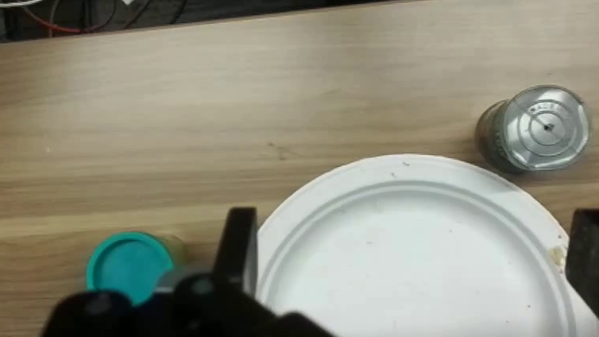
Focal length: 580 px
[request] Estimate the camera's range to the green tin can. Use inches. Roughly is fine.
[reply] About 12 inches.
[request] Please check if the green tin can's width goes beyond 3 inches.
[reply] No.
[request] Any idea how far the white plate at (423, 273) is from the teal-lidded green tub at (131, 266)? Use inches. Roughly is fine.
[reply] About 7 inches.
